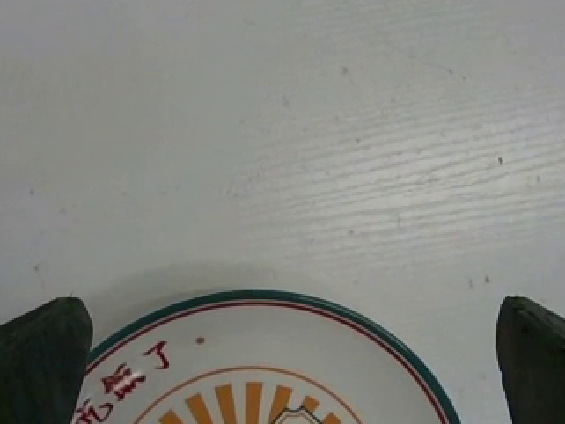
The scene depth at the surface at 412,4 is 31.5 centimetres.
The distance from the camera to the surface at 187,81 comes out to 30.0 centimetres.
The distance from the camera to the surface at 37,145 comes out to 29.1 centimetres.
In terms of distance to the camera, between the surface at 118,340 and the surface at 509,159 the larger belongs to the surface at 509,159.
